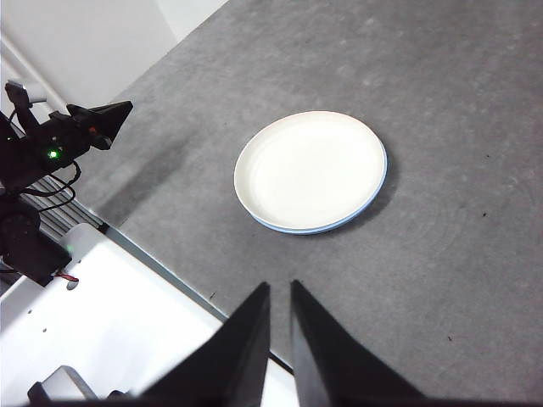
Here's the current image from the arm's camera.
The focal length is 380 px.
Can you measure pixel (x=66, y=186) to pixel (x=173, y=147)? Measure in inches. Estimated: 7.4 inches.
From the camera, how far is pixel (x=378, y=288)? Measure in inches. Depth: 16.2 inches.
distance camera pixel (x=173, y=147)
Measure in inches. Close to 26.4 inches.
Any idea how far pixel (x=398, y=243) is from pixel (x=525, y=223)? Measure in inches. Straight line: 5.1 inches.
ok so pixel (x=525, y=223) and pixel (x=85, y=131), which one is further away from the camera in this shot Pixel (x=85, y=131) lies farther out.
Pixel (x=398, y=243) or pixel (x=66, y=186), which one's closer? Pixel (x=398, y=243) sits closer.
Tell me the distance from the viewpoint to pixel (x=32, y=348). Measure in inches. 19.6 inches, roughly.
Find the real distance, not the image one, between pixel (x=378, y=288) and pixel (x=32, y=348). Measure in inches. About 17.6 inches.
